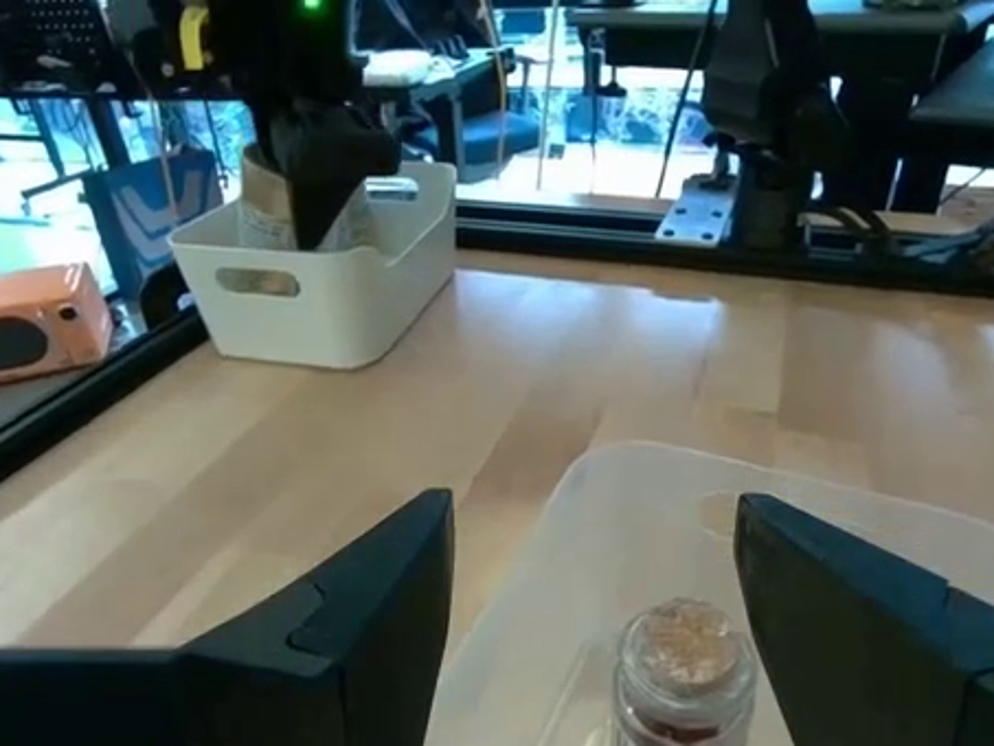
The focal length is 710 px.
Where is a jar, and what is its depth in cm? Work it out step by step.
Position in the image: (685, 668)
Opposite edges: (615, 694), (753, 694)
Apparent size = 753 − 615 = 138 px
Actual size ≈ 3.8 cm
Distance = focal length × actual size / apparent size = 710 × 3.8 / 138 = 19.6 cm
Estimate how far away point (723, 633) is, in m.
0.198
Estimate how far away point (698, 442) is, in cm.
37.6
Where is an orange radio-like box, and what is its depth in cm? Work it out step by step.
Position in the image: (16, 325)
Opposite edges: (1, 275), (19, 379)
Apparent size = √((19 − 1)² + (379 − 275)²) = 106 px
Actual size ≈ 35.5 cm
Distance = focal length × actual size / apparent size = 710 × 35.5 / 106 = 237.8 cm
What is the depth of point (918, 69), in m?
0.756
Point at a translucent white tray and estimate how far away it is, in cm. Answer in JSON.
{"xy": [529, 683], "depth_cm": 26.0}
